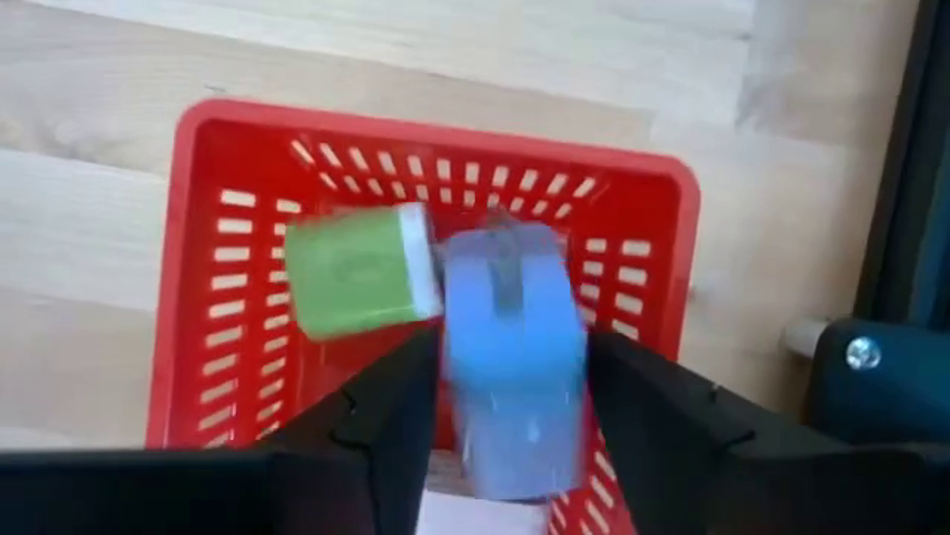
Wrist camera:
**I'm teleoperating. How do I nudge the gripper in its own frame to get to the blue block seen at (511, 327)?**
left 0.3 centimeters, up 0.7 centimeters, back 0.4 centimeters

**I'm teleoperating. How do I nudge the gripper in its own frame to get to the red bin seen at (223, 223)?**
left 7.1 centimeters, up 2.5 centimeters, forward 1.6 centimeters

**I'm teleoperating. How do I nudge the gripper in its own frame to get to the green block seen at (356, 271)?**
left 4.0 centimeters, up 1.1 centimeters, forward 1.9 centimeters

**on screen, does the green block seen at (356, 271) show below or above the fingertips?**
above

